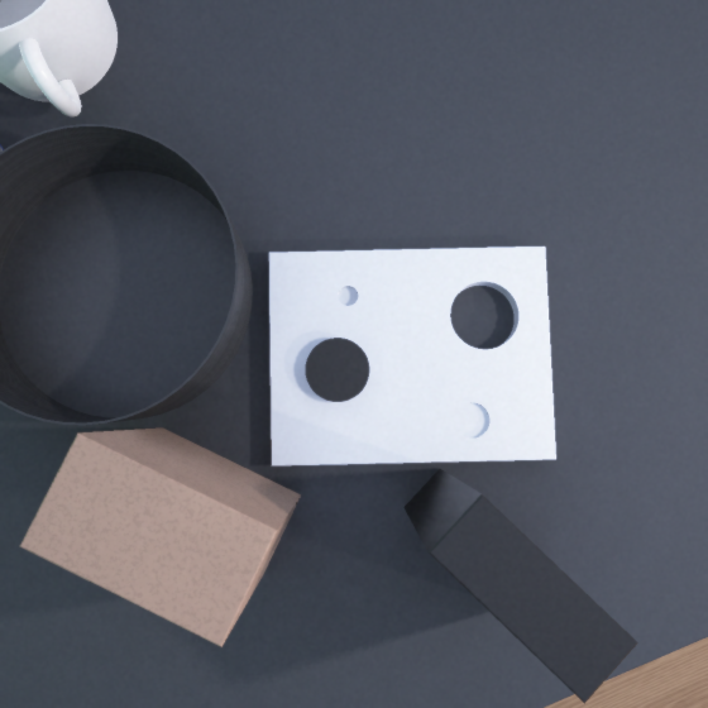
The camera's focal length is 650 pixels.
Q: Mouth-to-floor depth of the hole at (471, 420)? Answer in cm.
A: 0.3 cm
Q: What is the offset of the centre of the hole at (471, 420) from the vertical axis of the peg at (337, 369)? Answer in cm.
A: 8.6 cm
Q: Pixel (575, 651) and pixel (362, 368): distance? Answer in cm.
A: 18.8 cm
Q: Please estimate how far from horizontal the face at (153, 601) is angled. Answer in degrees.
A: 0°
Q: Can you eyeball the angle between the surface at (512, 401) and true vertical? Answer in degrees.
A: 90°
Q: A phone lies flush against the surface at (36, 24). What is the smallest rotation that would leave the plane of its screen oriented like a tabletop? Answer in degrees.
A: 90°
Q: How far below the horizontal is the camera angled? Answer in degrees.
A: 85°
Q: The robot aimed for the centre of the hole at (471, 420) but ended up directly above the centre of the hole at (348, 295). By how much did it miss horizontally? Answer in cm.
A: 10.6 cm
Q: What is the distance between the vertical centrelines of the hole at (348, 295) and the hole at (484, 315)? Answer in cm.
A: 8.4 cm
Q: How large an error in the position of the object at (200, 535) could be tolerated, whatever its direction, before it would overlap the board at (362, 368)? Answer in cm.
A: 0.9 cm
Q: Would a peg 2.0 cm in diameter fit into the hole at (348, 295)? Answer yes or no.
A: no
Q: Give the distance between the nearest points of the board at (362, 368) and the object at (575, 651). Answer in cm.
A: 0.5 cm
